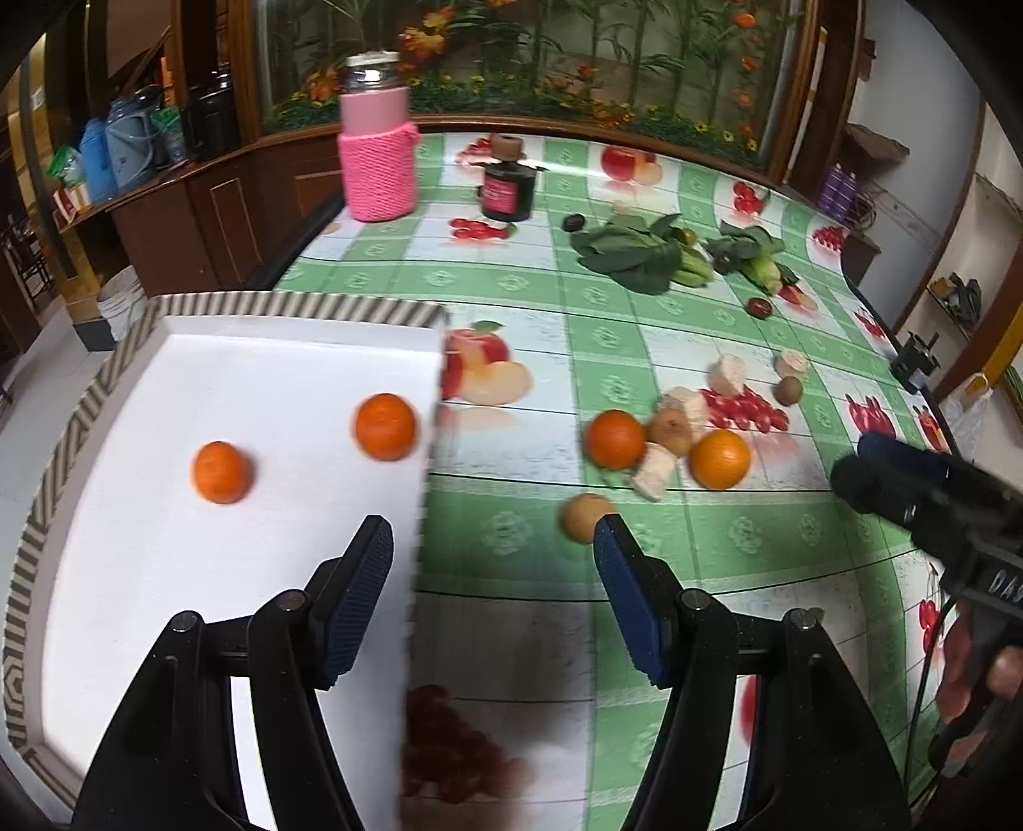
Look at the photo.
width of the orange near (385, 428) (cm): 3.1
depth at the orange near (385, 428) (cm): 17.6
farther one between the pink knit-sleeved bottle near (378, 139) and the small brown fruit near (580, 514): pink knit-sleeved bottle
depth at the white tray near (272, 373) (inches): 8.4
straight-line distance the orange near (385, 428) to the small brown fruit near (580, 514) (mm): 96
